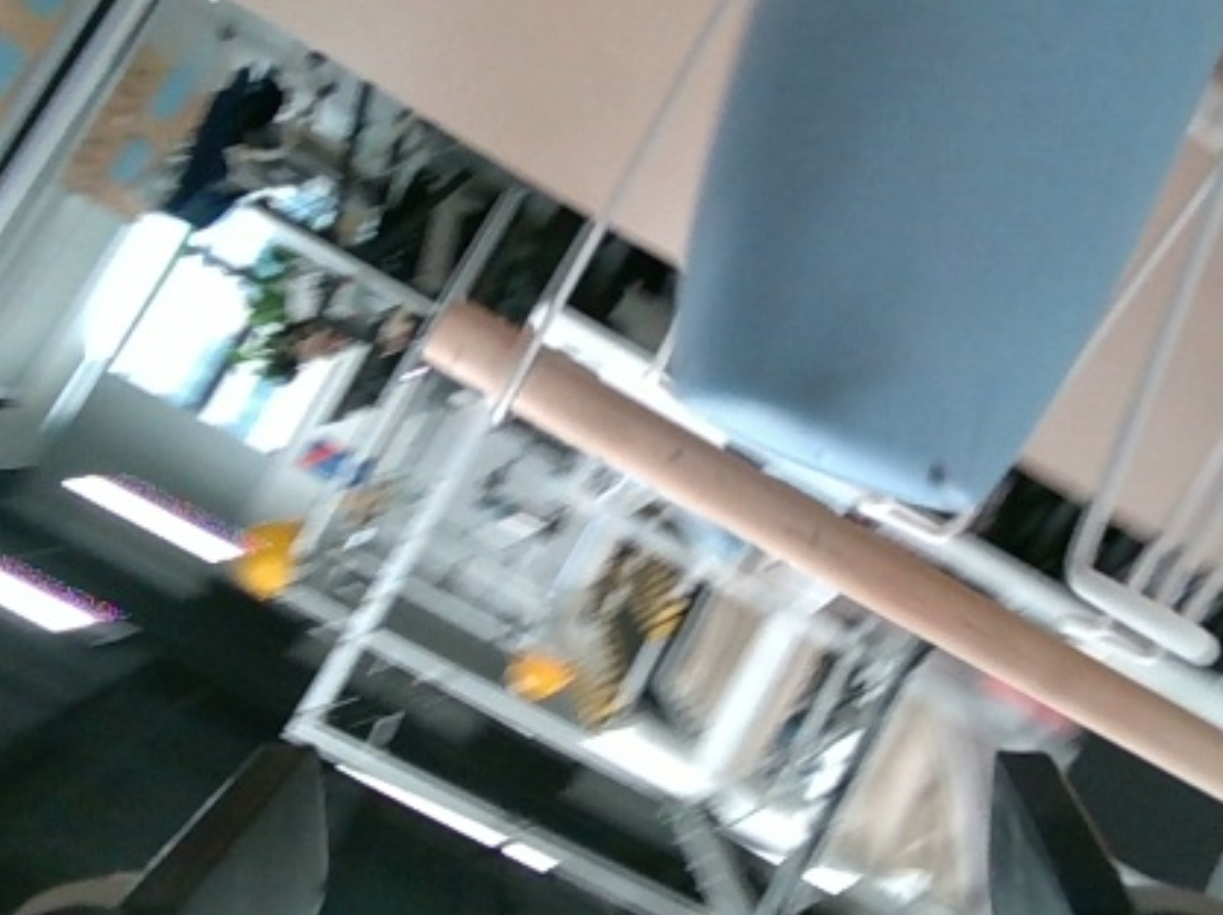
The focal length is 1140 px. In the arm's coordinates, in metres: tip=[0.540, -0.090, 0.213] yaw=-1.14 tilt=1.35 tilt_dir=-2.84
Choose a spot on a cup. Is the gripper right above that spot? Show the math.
Cup: at (983, 112)
Spot straight below the gripper: above the picture
Gap right in the picture ≈ -0.007 m
Gap up in the picture ≈ 0.028 m (measured in the arm's xy plane; from this camera angle, the point appears below the landing spot)
Picture right, in the arm's axes = (cos(yaw), sin(yaw)) = (cos(-1.14), sin(-1.14)) = (0.418, -0.909)
Picture up, in the arm's axes = (-sin(yaw), cos(yaw)) = (0.909, 0.418)
Move = gap right × picture right + gap up × picture up = -0.007 × (0.418, -0.909) + 0.028 × (0.909, 0.418) = (0.023, 0.018) m
New position = tip + move = (0.540, -0.090) + (0.023, 0.018) = (0.563, -0.072) m
Length of the move = √(0.023² + 0.018²) = 0.029 m
Lined up (within 0.02 m)? 0.029 ≥ 0.02, so no
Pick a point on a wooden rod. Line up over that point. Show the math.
Wooden rod: at (954, 596)
Spot straight below the gripper: above the picture
Gap right in the picture ≈ 0.035 m
Gap up in the picture ≈ -0.062 m
Picture right, in the arm's axes = (cos(yaw), sin(yaw)) = (cos(-1.14), sin(-1.14)) = (0.418, -0.909)
Picture up, in the arm's axes = (-sin(yaw), cos(yaw)) = (0.909, 0.418)
Move = gap right × picture right + gap up × picture up = 0.035 × (0.418, -0.909) + (-0.062) × (0.909, 0.418) = (-0.042, -0.058) m
New position = tip + move = (0.540, -0.090) + (-0.042, -0.058) = (0.498, -0.148) m
Length of the move = √((-0.042)² + (-0.058)²) = 0.072 m
Lined up already (within 0.02 m)? 0.072 ≥ 0.02, so no
